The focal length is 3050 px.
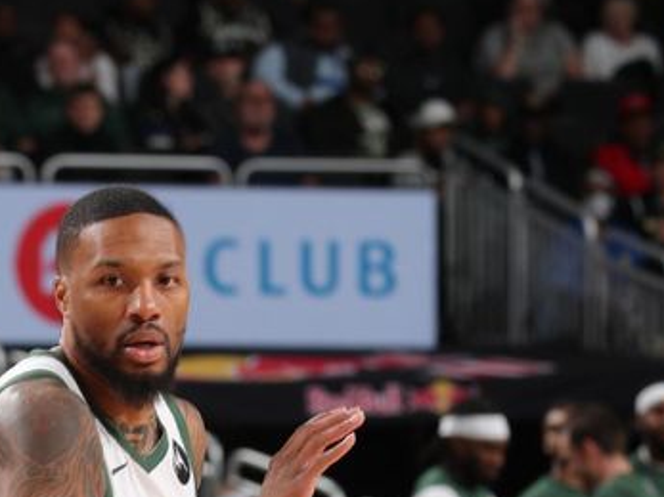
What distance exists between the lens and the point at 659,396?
12534 mm

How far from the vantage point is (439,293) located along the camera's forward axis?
59.3 feet

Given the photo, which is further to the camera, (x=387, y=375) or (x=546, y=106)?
(x=546, y=106)

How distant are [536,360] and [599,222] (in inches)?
88.5

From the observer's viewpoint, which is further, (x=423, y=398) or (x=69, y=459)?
(x=423, y=398)

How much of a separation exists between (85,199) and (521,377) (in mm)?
10426

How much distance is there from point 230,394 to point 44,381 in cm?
1025

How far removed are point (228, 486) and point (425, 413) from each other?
224 cm

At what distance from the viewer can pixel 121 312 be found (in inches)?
212

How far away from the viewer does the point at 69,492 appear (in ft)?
16.8

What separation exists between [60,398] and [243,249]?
11.6m

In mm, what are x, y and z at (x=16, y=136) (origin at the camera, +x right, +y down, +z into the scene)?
(-1846, -655, 17764)

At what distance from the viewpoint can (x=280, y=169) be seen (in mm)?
17567

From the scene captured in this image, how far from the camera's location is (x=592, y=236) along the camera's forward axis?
17.7 metres

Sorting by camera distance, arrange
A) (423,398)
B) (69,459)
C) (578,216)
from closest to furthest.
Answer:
1. (69,459)
2. (423,398)
3. (578,216)

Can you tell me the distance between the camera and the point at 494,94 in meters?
19.5

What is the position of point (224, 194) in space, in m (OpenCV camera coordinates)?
(-0.59, -0.30, 16.80)

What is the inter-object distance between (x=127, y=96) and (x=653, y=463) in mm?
6581

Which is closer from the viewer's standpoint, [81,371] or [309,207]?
[81,371]

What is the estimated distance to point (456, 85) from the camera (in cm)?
1962

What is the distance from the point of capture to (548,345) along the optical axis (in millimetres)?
17425

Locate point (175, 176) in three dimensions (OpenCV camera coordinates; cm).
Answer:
(-93, -42, 1799)

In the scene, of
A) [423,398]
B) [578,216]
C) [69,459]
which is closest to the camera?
[69,459]
